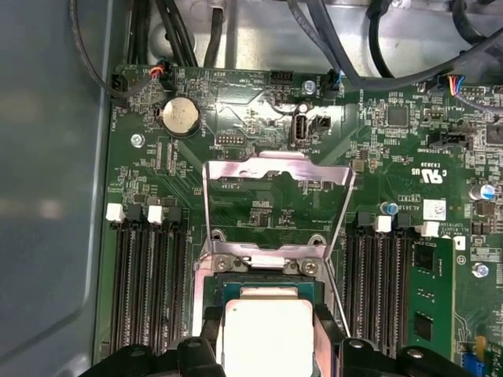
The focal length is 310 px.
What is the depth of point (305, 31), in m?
0.125
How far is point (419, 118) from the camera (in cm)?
17.8
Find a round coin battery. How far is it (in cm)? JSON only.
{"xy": [179, 117], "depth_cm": 16.8}
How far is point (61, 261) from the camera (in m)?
0.138
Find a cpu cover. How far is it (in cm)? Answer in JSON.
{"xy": [275, 166], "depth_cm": 12.3}
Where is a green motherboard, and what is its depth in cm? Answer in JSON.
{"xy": [259, 103], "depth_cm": 17.6}
